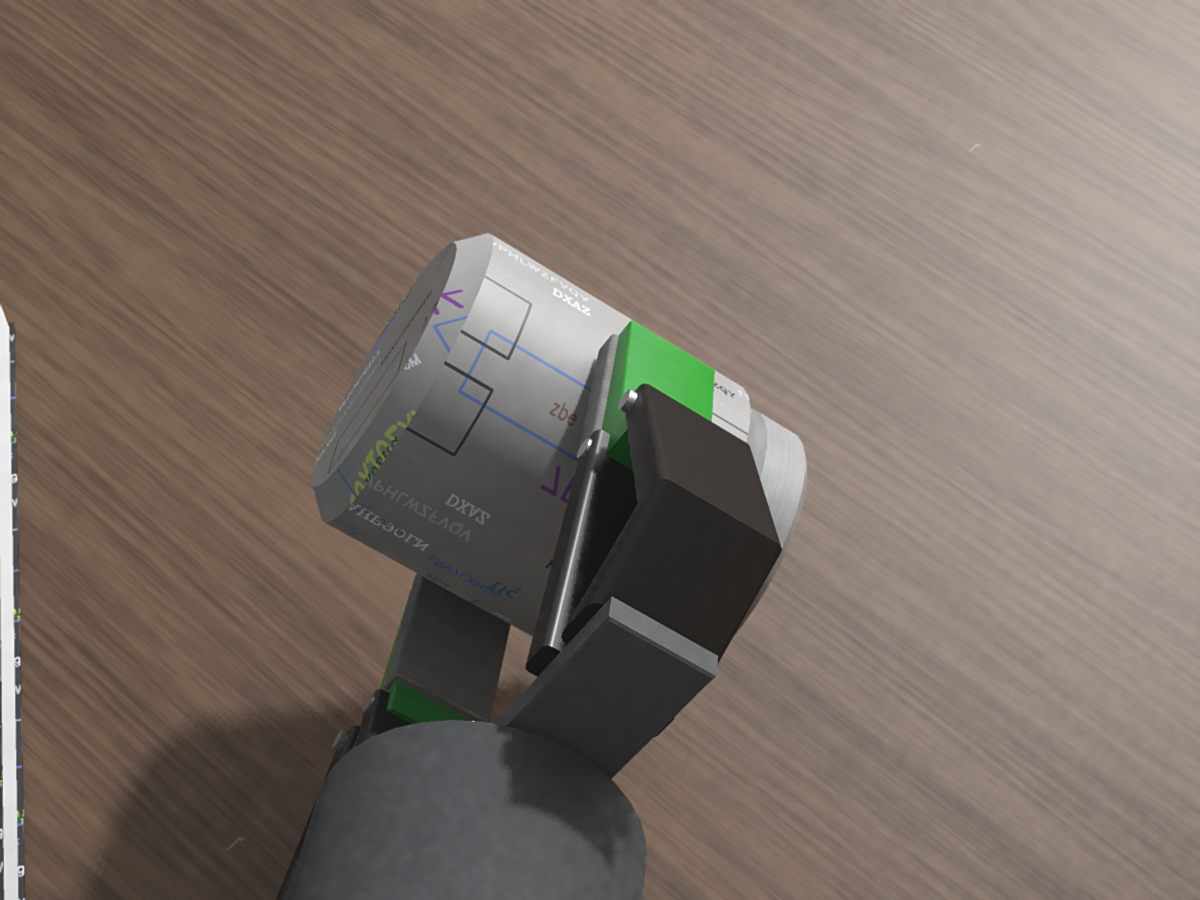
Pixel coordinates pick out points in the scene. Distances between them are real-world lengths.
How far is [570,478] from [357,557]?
0.130 m

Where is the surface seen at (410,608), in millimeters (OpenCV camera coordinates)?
(-45, 38, 448)

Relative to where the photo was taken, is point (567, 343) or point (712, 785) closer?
point (567, 343)

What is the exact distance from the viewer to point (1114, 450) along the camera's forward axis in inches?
21.66

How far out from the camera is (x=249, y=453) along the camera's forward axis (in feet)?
1.776

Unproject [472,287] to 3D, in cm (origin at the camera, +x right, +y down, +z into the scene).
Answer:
(-2.8, -3.5, 41.0)

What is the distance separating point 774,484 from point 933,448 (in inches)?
5.17

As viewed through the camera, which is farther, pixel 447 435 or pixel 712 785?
pixel 712 785

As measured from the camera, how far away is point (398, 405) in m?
0.403

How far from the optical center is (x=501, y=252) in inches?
16.66

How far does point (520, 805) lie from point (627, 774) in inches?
6.55

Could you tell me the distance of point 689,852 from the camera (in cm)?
47.6

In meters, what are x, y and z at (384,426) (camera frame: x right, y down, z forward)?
(-0.046, -0.005, 0.404)

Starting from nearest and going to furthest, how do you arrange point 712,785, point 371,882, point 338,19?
point 371,882
point 712,785
point 338,19

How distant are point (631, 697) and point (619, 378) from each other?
0.086 meters

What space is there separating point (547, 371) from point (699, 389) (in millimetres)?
33

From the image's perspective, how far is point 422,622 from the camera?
1.458ft

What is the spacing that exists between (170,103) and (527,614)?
0.894 ft

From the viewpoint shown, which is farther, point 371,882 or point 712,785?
point 712,785

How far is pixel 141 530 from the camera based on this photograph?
52.6 cm

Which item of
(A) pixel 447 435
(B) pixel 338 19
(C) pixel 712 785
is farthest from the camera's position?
(B) pixel 338 19

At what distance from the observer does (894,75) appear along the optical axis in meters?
0.636

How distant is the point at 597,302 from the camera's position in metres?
0.435
